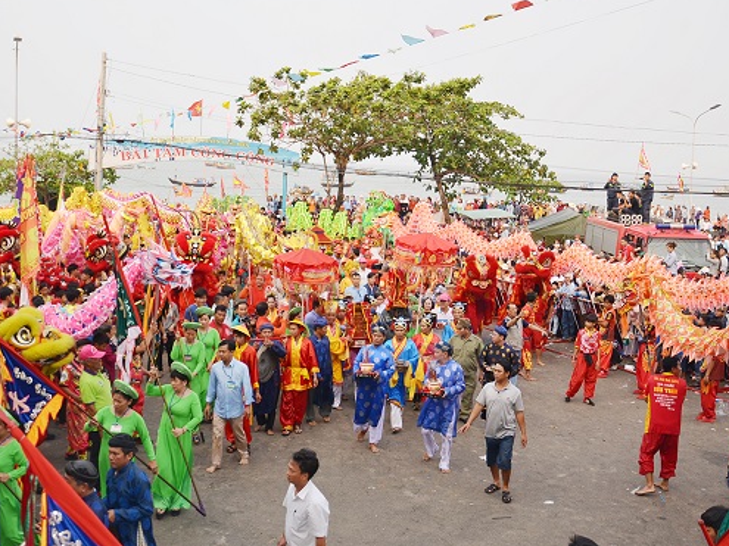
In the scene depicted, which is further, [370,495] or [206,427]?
[206,427]

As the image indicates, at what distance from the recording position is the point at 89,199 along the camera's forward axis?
65.9 ft

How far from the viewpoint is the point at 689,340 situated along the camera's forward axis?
432 inches

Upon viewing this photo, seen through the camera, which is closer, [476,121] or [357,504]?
[357,504]

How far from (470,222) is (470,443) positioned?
25535 mm

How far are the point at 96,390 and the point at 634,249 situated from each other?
1727 cm

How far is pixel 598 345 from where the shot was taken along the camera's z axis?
1140 cm

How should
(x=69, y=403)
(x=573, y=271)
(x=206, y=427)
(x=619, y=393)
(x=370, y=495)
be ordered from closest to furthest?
1. (x=69, y=403)
2. (x=370, y=495)
3. (x=206, y=427)
4. (x=619, y=393)
5. (x=573, y=271)

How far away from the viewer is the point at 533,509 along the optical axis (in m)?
7.94

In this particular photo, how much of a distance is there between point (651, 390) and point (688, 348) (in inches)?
130

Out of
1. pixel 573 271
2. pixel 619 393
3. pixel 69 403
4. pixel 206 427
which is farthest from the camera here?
pixel 573 271

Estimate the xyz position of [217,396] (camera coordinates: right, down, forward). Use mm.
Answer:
(-1568, 1316, 8501)

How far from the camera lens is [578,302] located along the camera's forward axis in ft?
52.4

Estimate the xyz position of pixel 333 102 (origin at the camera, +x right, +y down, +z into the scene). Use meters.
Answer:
(-0.94, -5.18, 24.14)

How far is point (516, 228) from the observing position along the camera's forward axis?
2809cm

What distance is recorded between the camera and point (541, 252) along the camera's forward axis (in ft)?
50.3

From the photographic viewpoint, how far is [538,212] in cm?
3453

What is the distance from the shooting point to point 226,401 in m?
8.47

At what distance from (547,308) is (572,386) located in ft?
14.3

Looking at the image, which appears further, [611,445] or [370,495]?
[611,445]

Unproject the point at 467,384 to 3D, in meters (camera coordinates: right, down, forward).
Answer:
(1.34, 1.45, 10.39)

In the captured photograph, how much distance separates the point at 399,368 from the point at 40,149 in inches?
1172

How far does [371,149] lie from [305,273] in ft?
43.8
